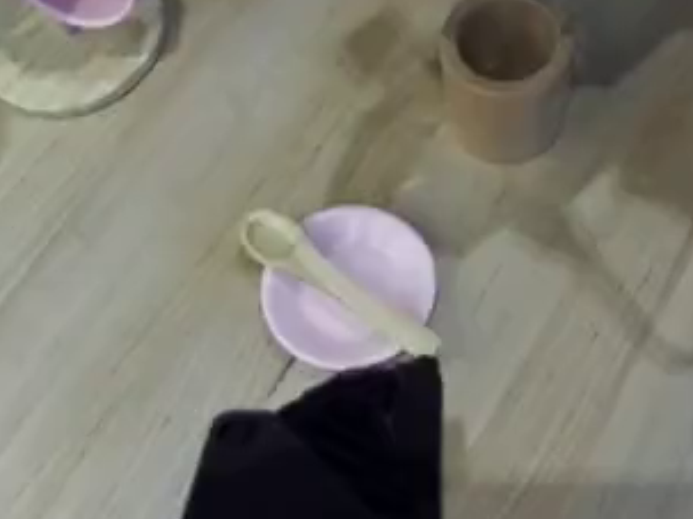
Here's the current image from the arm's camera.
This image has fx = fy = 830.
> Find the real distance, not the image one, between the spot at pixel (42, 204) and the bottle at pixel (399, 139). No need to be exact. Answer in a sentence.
I can't spot any bottle.
> In three-dimensional space, how far apart are the pink plate at pixel (378, 250) and the spot at pixel (394, 339)? No need to be exact. Tell me briefly.
roughly 0.05 m
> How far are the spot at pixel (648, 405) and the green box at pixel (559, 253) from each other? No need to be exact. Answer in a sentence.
I can't spot any green box.
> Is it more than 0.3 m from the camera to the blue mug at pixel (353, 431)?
I don't see any blue mug in this image.
